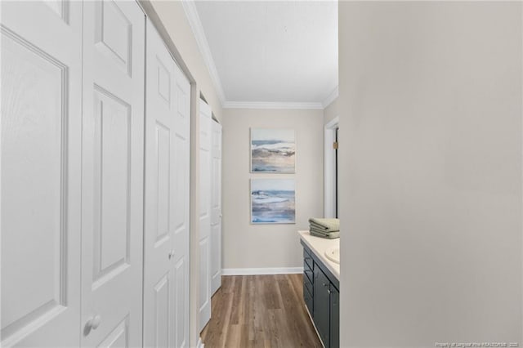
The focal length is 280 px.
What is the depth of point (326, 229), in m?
2.93
